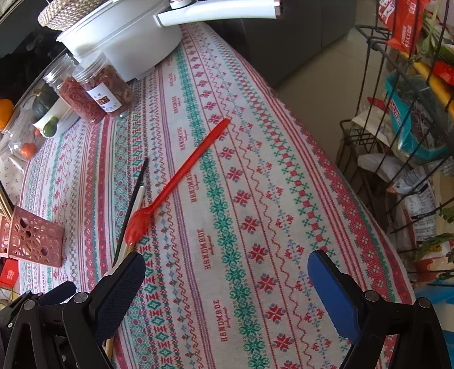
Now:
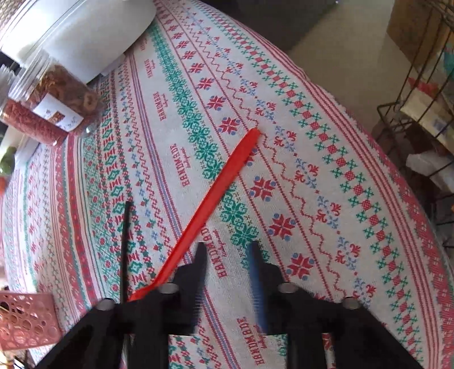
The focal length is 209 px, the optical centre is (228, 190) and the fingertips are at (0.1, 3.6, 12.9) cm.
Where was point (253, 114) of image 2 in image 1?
[230, 113]
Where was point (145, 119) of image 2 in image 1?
[164, 111]
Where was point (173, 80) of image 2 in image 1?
[186, 89]
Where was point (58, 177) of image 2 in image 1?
[92, 144]
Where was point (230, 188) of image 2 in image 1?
[208, 151]
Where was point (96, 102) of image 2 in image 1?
[132, 96]
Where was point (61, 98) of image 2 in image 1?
[110, 88]
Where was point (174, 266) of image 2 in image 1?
[165, 196]
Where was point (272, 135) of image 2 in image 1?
[238, 125]
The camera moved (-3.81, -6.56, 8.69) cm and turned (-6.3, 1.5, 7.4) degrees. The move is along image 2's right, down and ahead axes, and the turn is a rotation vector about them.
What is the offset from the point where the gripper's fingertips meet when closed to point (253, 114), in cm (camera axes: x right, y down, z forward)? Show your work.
Match in image 1: (230, 113)
Lens distortion: small
Without the rotation = (230, 113) rotated by (6.3, -1.5, -7.4) degrees = (213, 86)
Shift in x = 213 − 253 = -40 px
Pixels from centre = 213 − 228 = -15 px
Depth = (focal length × move right − pixels from centre × move ahead) ÷ shift = (209 × (-3.81) − (-15) × 8.69) ÷ (-40) = (-796.29 − (-130.35)) ÷ (-40) = -665.94 ÷ (-40) = 16.6 cm
Right of the camera ≈ 2.2 cm
Down from the camera ≈ -6.4 cm
From the fingertips = (right, down, depth) − fingertips = (2.2, -6.4, 16.6) − (0.1, 3.6, 12.9) = (2.1, -10.0, 3.7) cm
Between the fingers? no
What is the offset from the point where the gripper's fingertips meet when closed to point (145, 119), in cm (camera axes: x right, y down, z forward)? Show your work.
Match in image 1: (164, 111)
Lens distortion: too large to triangulate
Depth by eye ≈ 18.6 cm
Right of the camera ≈ -8.2 cm
Down from the camera ≈ -7.0 cm
From the fingertips = (right, down, depth) − fingertips = (-8.2, -7.0, 18.6) − (0.1, 3.6, 12.9) = (-8.3, -10.6, 5.7) cm
Between the fingers? no
